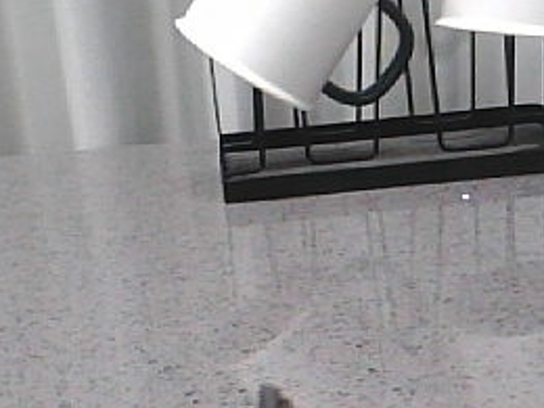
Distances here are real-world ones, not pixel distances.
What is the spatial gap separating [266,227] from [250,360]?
0.172 m

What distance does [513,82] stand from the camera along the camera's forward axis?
0.728 m

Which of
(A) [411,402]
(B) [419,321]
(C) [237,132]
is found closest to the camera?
(A) [411,402]

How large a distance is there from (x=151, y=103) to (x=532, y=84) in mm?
292

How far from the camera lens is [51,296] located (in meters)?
0.486

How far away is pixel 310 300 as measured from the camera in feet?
1.494

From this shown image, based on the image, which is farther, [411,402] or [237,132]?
[237,132]

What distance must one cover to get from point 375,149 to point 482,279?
244mm

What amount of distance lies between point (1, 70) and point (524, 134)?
397 millimetres

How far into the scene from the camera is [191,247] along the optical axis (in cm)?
54.0

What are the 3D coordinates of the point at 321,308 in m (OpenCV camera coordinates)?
(0.021, 0.045, 0.444)

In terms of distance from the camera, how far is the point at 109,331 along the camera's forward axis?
438 millimetres

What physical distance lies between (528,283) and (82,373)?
197mm

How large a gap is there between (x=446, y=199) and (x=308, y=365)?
0.219 meters

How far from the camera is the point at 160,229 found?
577 millimetres

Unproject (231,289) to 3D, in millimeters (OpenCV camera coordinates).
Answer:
(-19, 40, 475)

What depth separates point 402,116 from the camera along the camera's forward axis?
726 mm

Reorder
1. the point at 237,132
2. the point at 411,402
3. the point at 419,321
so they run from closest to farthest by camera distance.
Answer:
the point at 411,402
the point at 419,321
the point at 237,132

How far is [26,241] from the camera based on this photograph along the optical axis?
1.883ft

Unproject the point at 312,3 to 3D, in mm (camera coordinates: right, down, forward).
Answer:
(22, -107, 552)

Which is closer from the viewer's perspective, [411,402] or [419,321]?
[411,402]

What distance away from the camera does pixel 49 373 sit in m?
0.403
